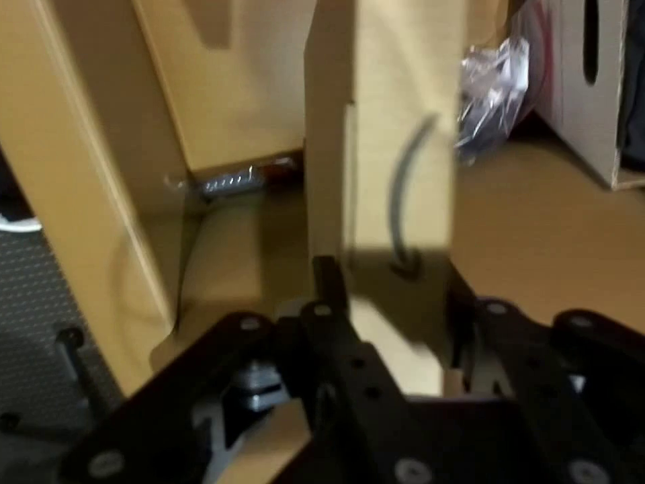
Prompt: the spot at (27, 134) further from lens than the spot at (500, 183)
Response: no

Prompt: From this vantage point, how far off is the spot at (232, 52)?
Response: 695 mm

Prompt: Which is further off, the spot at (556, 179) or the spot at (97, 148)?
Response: the spot at (556, 179)

